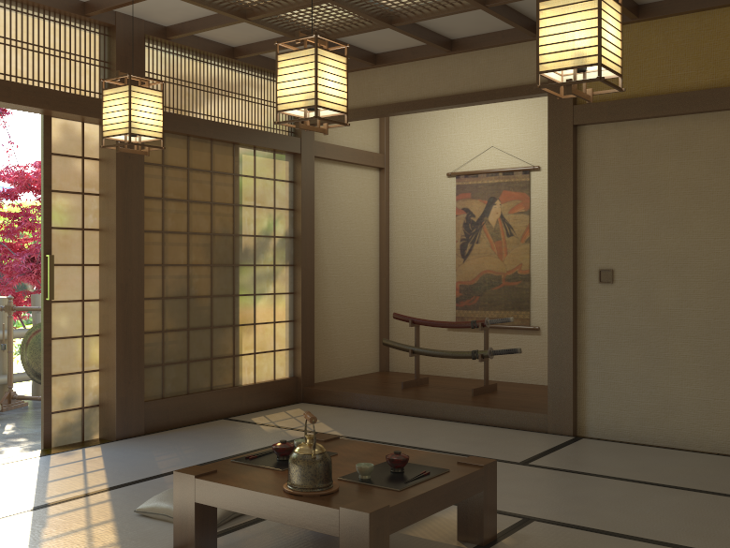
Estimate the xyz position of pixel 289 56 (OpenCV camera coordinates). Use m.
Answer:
(-0.31, -0.91, 3.45)

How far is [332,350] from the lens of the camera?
26.0 feet

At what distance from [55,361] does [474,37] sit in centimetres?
390

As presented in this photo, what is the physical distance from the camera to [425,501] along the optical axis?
321 cm

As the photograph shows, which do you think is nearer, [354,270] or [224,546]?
[224,546]

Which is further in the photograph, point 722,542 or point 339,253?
point 339,253

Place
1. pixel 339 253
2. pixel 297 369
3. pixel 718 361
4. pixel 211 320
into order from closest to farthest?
pixel 718 361 < pixel 211 320 < pixel 297 369 < pixel 339 253

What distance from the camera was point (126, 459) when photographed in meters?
5.16

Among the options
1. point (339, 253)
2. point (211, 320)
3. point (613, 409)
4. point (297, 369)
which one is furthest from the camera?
point (339, 253)

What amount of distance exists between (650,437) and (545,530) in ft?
7.31

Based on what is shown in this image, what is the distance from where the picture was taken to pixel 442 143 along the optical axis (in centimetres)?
822

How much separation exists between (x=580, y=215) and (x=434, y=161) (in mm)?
2502

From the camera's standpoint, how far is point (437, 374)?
8.27m

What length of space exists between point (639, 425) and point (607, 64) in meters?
3.66

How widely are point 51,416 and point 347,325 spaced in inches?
128

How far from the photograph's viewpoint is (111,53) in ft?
18.8

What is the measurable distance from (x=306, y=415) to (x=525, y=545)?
1182 mm

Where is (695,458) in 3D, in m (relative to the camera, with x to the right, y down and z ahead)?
(2.08, 1.16, 5.32)

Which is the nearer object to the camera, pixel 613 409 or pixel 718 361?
pixel 718 361

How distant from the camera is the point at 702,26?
5.54 meters

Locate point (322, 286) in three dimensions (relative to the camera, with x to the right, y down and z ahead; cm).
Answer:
(-40, 11, 778)

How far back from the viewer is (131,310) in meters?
5.85

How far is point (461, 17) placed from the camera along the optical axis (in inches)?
234
